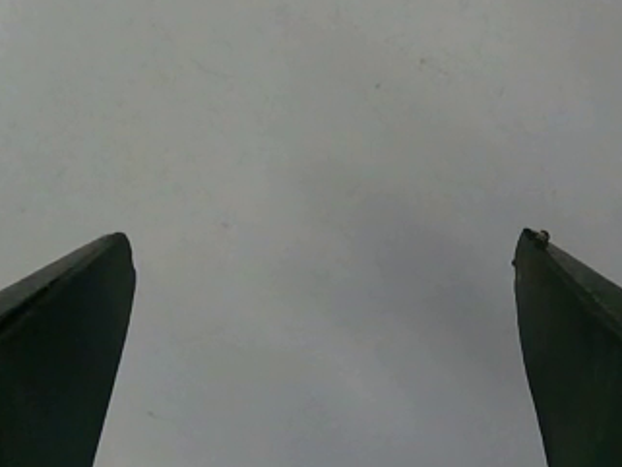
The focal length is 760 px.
What is the true 3D distance from the point at (30, 202) to the point at (88, 266)? 13.5 cm
Depth of the point at (200, 241) from the viewer? 26.3 cm
How far away does the point at (30, 202) sit from the point where this was shot? 25.3 cm
In this picture, how far from the camera is the point at (355, 6)? 24.6 cm
how far the point at (471, 419) from the point at (355, 6) 16.1 cm
